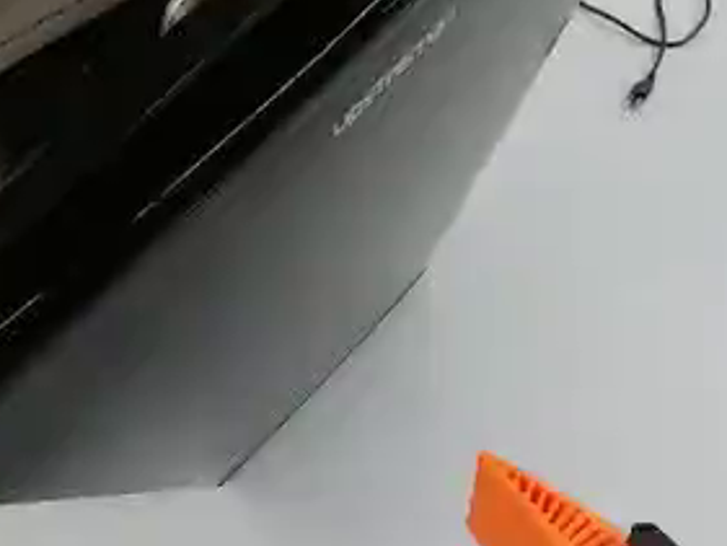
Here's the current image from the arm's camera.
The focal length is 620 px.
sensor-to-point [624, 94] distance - 1173 mm
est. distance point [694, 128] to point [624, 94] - 120 mm
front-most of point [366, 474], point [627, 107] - point [366, 474]
